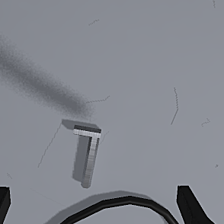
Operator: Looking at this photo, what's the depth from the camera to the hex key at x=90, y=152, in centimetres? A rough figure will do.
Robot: approximately 21 centimetres
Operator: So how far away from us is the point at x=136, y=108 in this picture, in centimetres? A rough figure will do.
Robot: approximately 20 centimetres
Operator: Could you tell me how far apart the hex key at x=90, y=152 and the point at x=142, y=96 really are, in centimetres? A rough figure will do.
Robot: approximately 5 centimetres
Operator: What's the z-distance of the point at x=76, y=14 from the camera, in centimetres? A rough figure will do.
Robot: approximately 18 centimetres
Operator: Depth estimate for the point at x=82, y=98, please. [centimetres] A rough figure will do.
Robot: approximately 20 centimetres
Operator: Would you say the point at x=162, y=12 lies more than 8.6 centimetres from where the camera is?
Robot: yes
